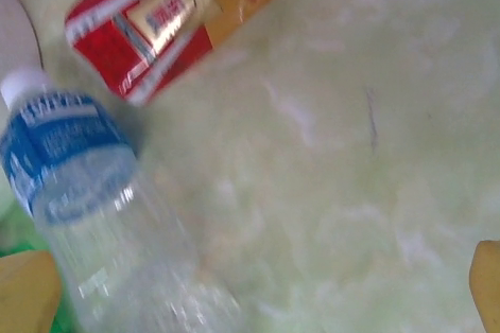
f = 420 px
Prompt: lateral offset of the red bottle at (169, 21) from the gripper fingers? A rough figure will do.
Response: left by 39 mm

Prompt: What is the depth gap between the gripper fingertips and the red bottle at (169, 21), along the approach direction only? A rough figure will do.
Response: about 109 mm

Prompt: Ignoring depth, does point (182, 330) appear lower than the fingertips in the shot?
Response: yes

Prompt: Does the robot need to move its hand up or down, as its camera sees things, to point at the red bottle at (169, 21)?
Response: up

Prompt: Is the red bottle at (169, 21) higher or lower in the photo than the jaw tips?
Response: higher

